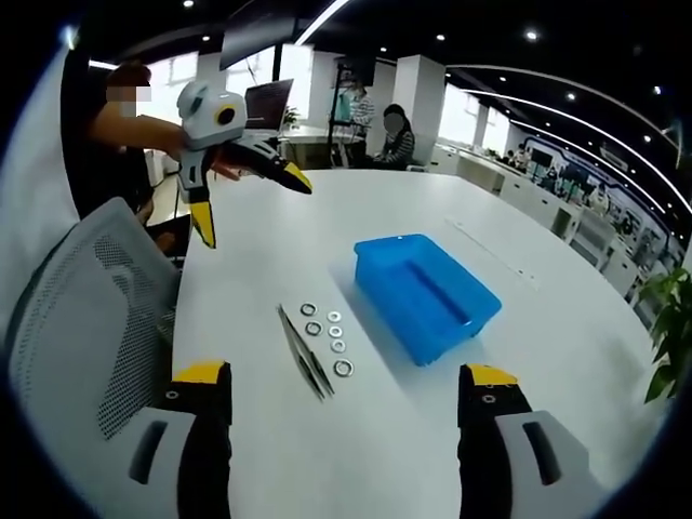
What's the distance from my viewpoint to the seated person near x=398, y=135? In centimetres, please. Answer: Roughly 192.3 centimetres from the viewpoint.
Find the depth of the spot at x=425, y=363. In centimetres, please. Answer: Estimated at 20.7 centimetres.
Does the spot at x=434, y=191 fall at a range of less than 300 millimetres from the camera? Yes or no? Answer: No
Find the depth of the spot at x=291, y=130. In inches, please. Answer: Roughly 102.8 inches from the viewpoint.
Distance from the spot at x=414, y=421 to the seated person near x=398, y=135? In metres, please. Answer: ~2.287 metres
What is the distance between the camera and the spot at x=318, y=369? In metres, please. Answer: I'd say 0.200 metres.
